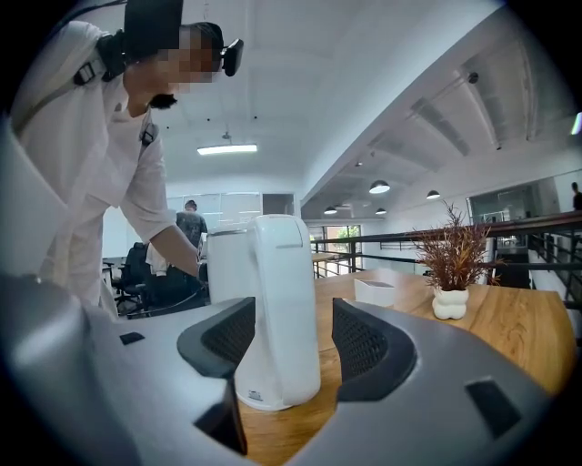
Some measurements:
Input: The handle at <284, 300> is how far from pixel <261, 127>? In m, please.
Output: 3.83
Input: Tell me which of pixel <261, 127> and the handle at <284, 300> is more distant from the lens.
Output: pixel <261, 127>
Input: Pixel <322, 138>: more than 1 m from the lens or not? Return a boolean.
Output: true
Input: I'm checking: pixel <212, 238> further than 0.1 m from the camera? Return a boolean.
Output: true
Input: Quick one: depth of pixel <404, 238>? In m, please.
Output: 0.98
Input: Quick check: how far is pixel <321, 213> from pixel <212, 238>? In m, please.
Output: 6.00
